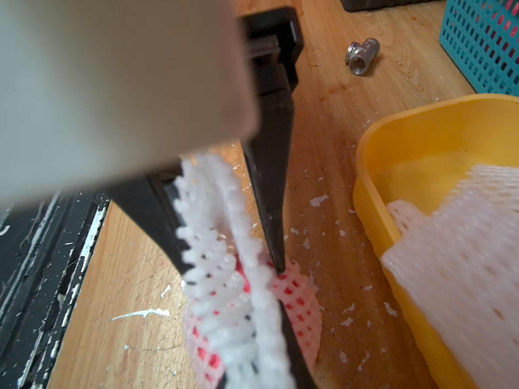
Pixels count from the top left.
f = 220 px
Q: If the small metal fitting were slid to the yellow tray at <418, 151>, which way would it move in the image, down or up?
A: Down.
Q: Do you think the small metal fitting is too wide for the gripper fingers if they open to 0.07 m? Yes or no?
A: No.
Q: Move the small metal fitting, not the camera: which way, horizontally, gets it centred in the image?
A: Left.
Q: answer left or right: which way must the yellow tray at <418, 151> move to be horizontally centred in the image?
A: Left.
